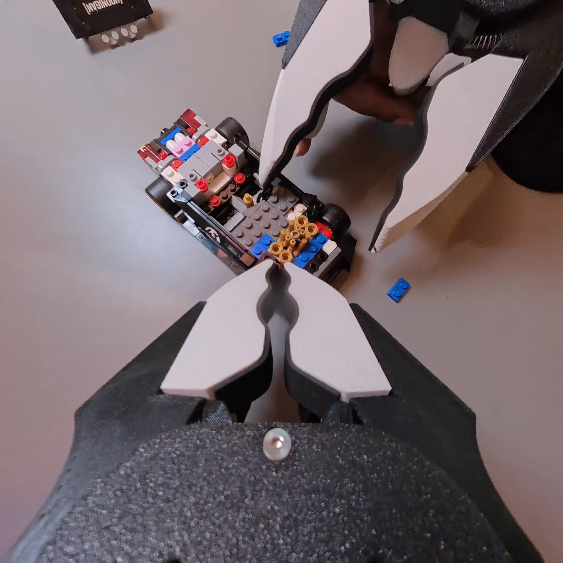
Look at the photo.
Operator: If I drew a straight line from pixel (150, 120) to pixel (128, 134), how long would it be? Use m. Leave out the unit.
Robot: 0.021
Operator: how much behind pixel (488, 122) is pixel (529, 267)
Use m. Leave out the unit.
Robot: 0.077
Operator: Identify the one closer to the camera: pixel (492, 404) or pixel (128, 134).
Robot: pixel (492, 404)
Operator: Which is more close to camera, pixel (150, 120) or pixel (48, 387)?
Robot: pixel (48, 387)
Operator: Is the camera more than 0.37 m away from pixel (453, 358)? Return a boolean.
Robot: False
